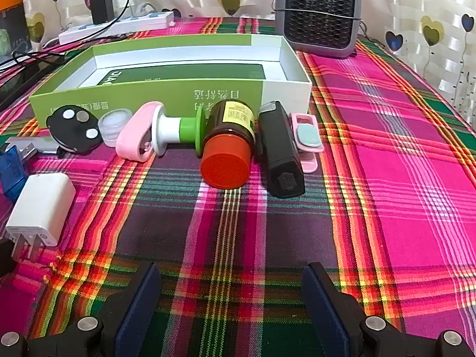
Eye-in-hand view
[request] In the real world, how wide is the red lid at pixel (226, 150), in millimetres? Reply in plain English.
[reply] The red lid at pixel (226, 150) is roughly 25 millimetres across.
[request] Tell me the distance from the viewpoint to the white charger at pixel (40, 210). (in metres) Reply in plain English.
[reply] Seen from the camera, the white charger at pixel (40, 210) lies at a depth of 0.128 metres.
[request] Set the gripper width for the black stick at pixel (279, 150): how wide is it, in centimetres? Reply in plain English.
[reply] The true width of the black stick at pixel (279, 150) is 1.9 centimetres.
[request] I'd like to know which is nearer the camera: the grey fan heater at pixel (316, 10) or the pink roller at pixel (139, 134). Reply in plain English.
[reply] When the grey fan heater at pixel (316, 10) and the pink roller at pixel (139, 134) are compared by distance to the camera, the closer is the pink roller.
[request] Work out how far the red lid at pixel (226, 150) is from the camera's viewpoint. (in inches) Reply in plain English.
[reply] From the viewpoint of this photo, the red lid at pixel (226, 150) is 5.7 inches away.
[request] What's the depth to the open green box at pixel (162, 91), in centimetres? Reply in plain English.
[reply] The camera sees the open green box at pixel (162, 91) at a depth of 19.5 centimetres.
